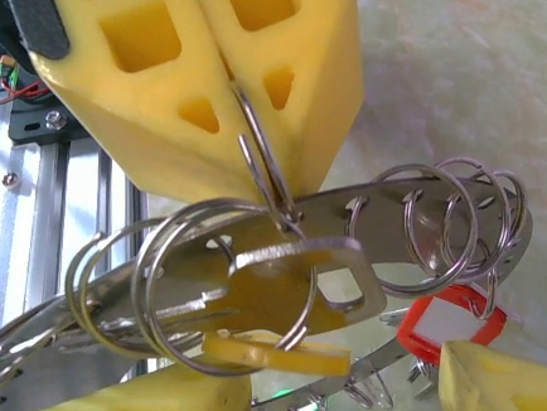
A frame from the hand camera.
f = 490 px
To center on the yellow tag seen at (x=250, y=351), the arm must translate left.
